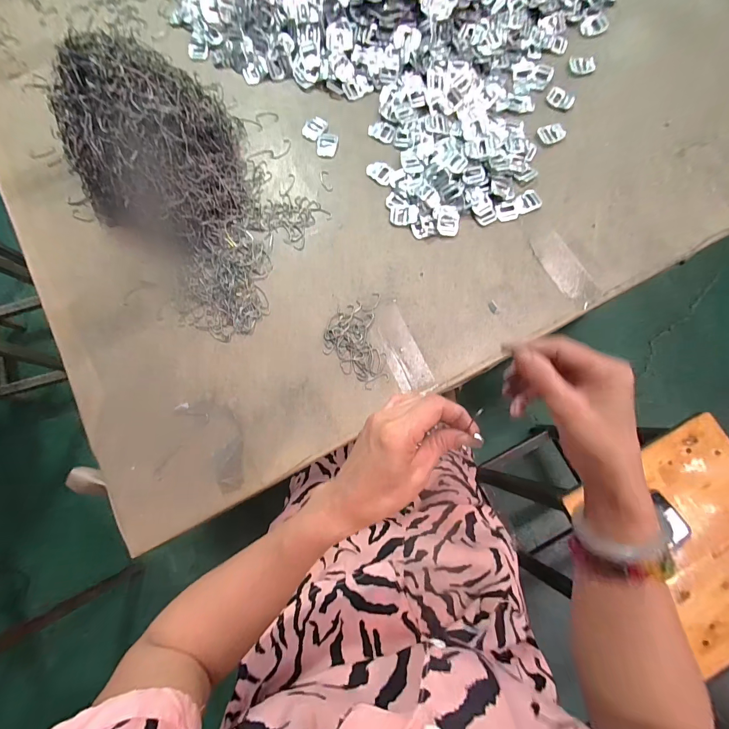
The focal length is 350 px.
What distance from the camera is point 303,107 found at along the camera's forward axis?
538 millimetres

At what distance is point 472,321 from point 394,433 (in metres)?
0.267

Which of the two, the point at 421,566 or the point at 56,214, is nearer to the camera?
the point at 421,566

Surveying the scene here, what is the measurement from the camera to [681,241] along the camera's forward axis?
467 mm

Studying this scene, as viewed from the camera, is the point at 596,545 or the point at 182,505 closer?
the point at 596,545

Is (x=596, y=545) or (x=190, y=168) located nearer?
(x=596, y=545)

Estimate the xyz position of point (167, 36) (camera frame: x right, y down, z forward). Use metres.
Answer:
(-0.323, -0.536, 0.573)

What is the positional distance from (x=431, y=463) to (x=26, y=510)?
5.062ft

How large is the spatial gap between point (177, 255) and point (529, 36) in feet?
2.071

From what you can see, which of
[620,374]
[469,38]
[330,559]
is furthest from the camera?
[469,38]

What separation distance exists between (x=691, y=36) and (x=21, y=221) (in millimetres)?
1053

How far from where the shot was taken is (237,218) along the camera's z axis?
1.618 ft

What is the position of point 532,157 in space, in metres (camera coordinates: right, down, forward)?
(0.242, -0.300, 0.506)

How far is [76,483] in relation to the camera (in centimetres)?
43.2

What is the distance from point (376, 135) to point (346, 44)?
14.9 centimetres

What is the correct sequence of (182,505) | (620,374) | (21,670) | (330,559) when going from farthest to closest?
(21,670) → (330,559) → (182,505) → (620,374)

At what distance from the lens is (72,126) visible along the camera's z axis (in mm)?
426

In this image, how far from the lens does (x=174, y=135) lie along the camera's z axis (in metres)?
0.435

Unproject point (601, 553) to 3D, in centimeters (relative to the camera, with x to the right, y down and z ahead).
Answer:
(18.5, 14.8, 27.4)

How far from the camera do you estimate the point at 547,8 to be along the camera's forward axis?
1.810ft

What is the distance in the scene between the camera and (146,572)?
1084mm

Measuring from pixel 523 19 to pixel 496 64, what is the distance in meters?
0.092

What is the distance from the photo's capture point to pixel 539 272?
1.545 feet
